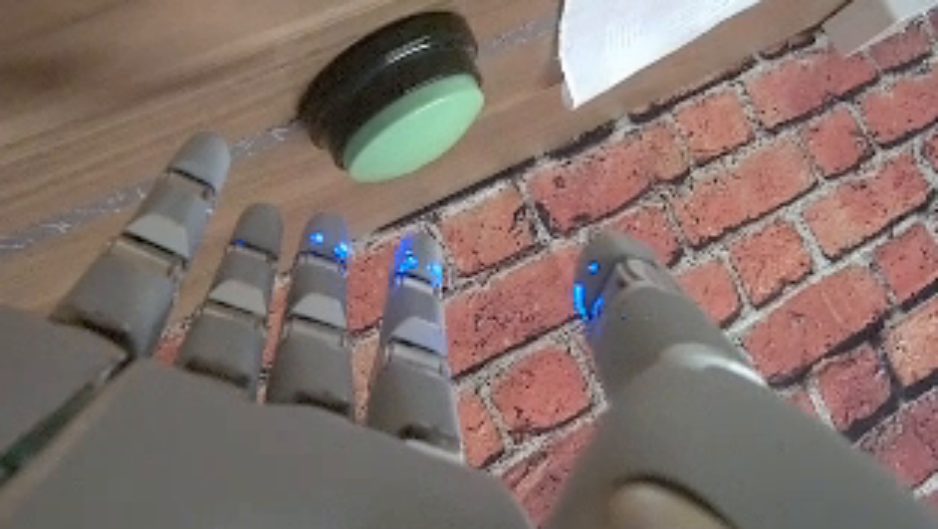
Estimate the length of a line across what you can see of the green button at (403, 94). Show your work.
Real span ~ 7.7 cm
Opposite edges: (324, 148), (475, 47)
Span in pixels = sqrt((475 - 324)**2 + (148 - 47)**2) = 182 px
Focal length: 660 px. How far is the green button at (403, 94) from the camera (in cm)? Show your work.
Depth = focal length * real span / span in pixels = 660 * 7.7 / 182 = 27.9 cm
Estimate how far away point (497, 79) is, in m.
0.393
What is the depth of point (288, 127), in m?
0.307
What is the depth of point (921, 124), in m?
0.750
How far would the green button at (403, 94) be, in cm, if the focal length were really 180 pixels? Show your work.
Depth = focal length * real span / span in pixels = 180 * 7.7 / 182 = 7.6 cm
